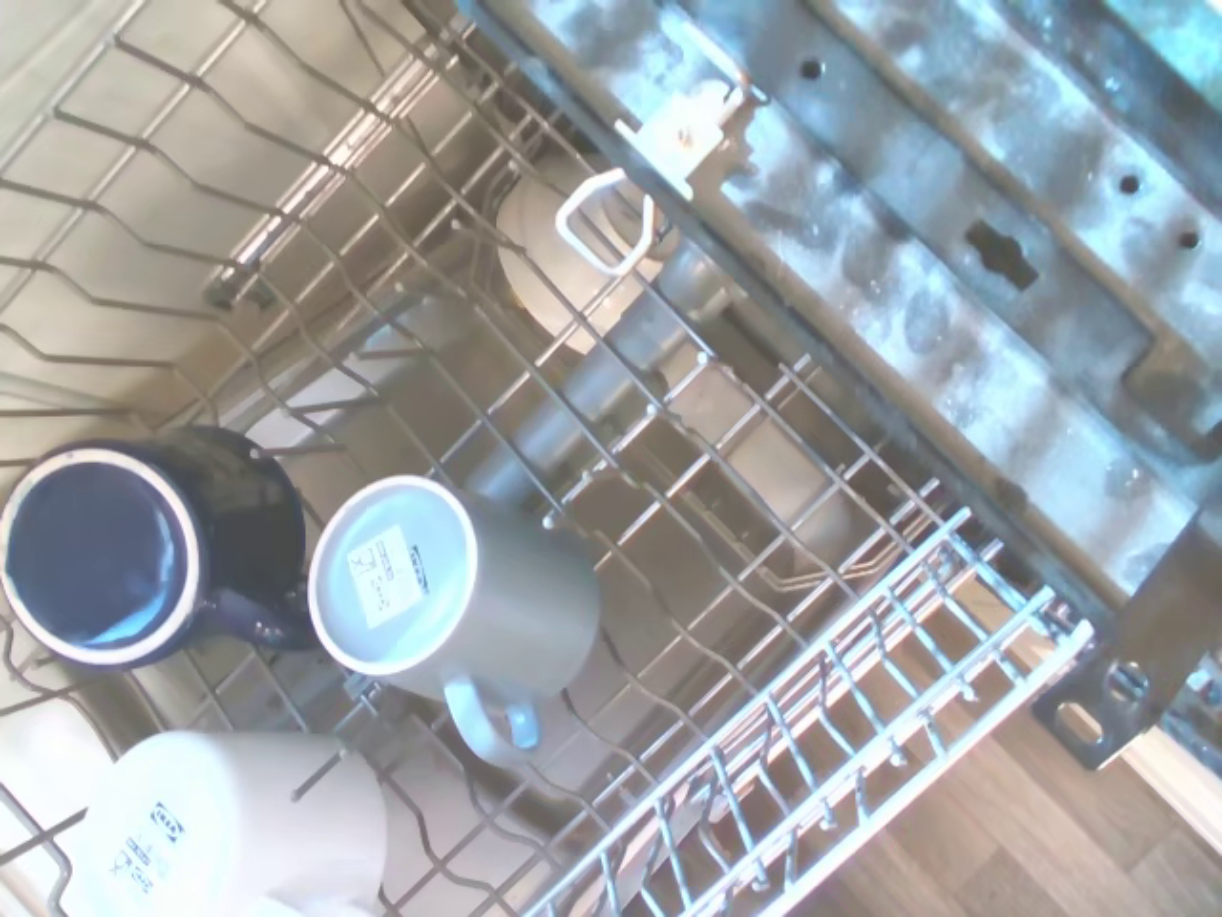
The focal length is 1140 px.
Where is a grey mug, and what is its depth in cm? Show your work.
Position in the image: (455, 598)
Edges: (403, 686), (504, 510)
Size in the image = sqrt((504 - 403)**2 + (686 - 510)**2) = 203 px
True size ~ 7.7 cm
Distance from the camera = focal length * true size / size in the image = 1140 * 7.7 / 203 = 43.2 cm
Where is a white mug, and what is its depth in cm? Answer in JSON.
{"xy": [220, 837], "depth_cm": 44.3}
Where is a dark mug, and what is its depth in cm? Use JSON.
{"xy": [113, 554], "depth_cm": 45.6}
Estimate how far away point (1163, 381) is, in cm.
28.3
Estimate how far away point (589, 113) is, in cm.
30.6
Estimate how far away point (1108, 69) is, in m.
0.285
